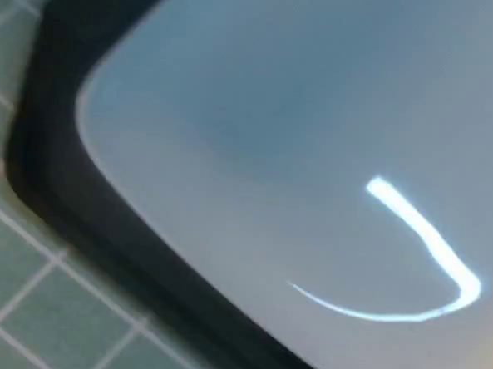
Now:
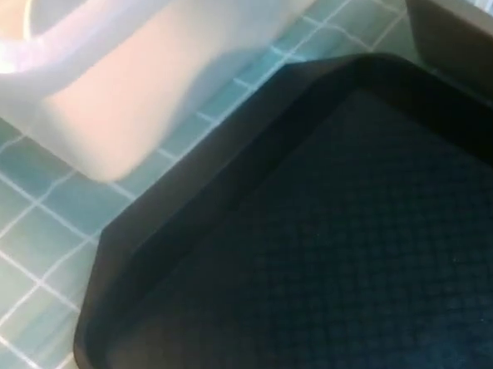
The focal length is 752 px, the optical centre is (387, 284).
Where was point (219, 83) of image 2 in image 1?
out of view
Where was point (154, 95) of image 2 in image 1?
out of view
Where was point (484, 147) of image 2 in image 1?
out of view
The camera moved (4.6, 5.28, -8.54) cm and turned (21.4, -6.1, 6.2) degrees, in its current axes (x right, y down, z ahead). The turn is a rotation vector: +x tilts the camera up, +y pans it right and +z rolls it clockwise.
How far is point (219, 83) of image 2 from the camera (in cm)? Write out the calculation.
Same point in image 1: out of view, so can't triangulate
Depth by eye ≈ 52.5 cm
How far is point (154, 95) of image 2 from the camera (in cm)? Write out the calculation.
Same point in image 1: out of view, so can't triangulate
Depth by eye ≈ 46.3 cm
